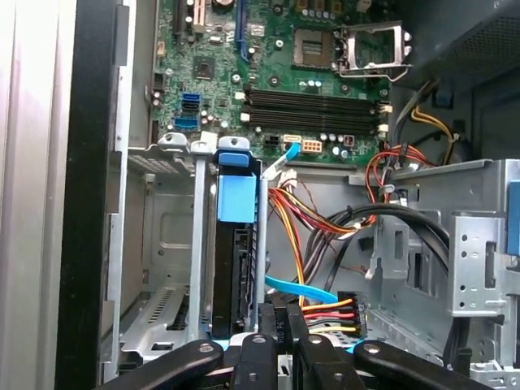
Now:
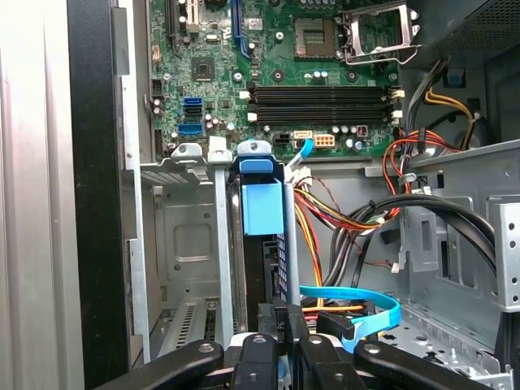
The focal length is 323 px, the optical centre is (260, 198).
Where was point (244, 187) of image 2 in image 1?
[221, 177]
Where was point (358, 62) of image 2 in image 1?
[351, 76]
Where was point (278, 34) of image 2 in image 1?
[278, 42]
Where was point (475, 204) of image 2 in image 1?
[443, 218]
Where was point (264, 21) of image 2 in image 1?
[266, 28]
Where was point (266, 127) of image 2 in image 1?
[258, 128]
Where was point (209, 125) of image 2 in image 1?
[204, 121]
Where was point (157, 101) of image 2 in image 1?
[157, 94]
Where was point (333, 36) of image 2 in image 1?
[330, 48]
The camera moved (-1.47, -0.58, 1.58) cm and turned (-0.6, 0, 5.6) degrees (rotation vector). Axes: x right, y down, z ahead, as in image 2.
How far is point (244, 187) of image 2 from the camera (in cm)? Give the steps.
Same point in image 1: (221, 177)
Lens distortion: small
Corrected for the turn = (221, 177) rotated by (0.6, 0, -5.6) degrees = (219, 178)
Parallax in x = 219 - 244 = -25 px
Pixels from centre = 219 - 260 = -41 px
Depth = (focal length × move right - pixels from centre × move ahead) / parallax = (323 × (-1.47) - (-41) × 1.58) / (-25) = (-474.81 - (-64.78)) / (-25) = -410.03 / (-25) = 16.4 cm
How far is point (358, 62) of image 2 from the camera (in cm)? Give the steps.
Same point in image 1: (351, 76)
Lens distortion: small
Corrected for the turn = (351, 76) rotated by (0.6, 0, -5.6) degrees = (339, 64)
Parallax in x = 339 - 358 = -19 px
Pixels from centre = 339 - 260 = 79 px
Depth = (focal length × move right - pixels from centre × move ahead) / parallax = (323 × (-1.47) - 79 × 1.58) / (-19) = (-474.81 - 124.82) / (-19) = -599.63 / (-19) = 31.6 cm
